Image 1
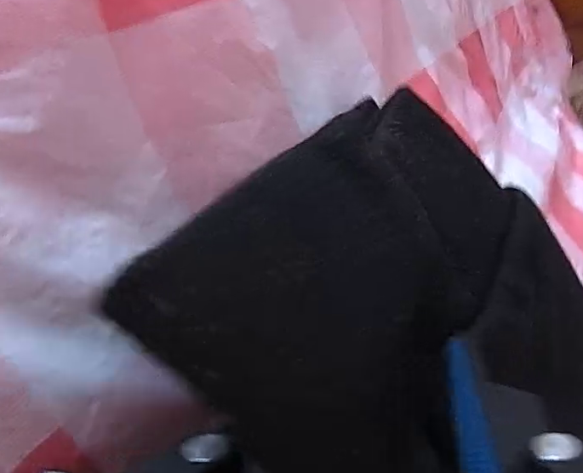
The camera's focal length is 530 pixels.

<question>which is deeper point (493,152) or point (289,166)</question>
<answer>Point (493,152)</answer>
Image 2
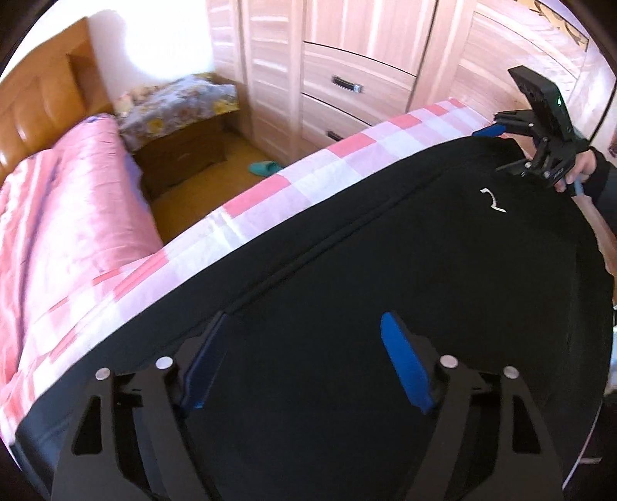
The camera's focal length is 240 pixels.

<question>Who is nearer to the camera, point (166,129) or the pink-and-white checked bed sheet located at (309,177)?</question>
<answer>The pink-and-white checked bed sheet located at (309,177)</answer>
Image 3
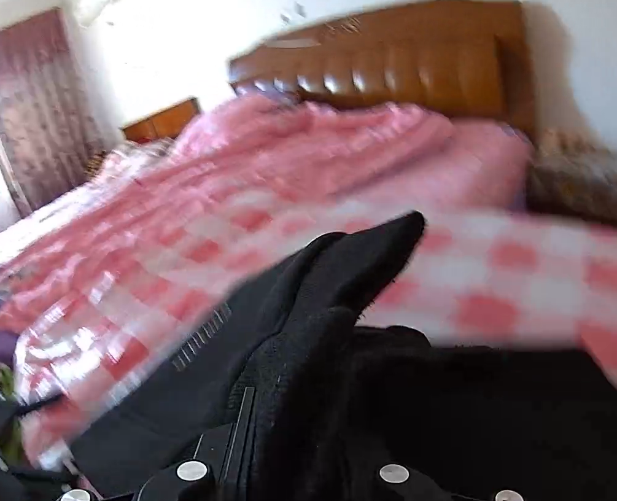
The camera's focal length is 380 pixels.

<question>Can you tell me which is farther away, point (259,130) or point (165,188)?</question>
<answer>Point (259,130)</answer>
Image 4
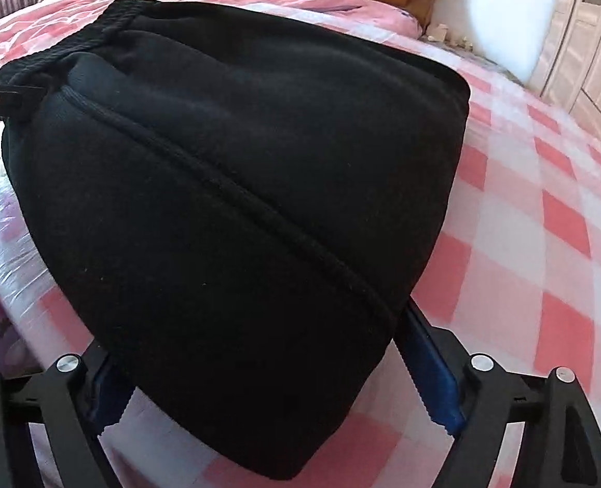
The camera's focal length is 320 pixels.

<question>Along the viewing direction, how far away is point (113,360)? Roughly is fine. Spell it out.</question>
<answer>Seventy-eight millimetres</answer>
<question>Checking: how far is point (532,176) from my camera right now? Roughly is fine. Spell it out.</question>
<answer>Two hundred thirty-five millimetres</answer>
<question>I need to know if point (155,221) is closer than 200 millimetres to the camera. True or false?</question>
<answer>True</answer>
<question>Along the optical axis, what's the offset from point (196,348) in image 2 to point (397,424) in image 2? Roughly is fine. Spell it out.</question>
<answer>Twenty-four millimetres</answer>
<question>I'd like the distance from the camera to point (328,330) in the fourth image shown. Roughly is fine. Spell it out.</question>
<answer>Ninety-two millimetres</answer>
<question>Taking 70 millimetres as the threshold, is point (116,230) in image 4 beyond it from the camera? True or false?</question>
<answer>True</answer>
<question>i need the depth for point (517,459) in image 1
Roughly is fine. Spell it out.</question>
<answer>Seventy-four millimetres</answer>
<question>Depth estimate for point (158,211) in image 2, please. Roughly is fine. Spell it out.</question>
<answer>One thousand three millimetres</answer>
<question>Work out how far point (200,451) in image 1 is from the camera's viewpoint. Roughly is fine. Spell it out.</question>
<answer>Eighty-three millimetres</answer>
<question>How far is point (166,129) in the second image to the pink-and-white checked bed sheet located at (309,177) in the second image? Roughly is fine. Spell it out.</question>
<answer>Nine hundred seventy-nine millimetres</answer>
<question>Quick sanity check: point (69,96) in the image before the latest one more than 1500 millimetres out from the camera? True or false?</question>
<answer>True</answer>
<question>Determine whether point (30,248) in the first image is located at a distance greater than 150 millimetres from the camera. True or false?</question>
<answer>False</answer>
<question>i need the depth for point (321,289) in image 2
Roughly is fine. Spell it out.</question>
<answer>One hundred forty-eight millimetres</answer>
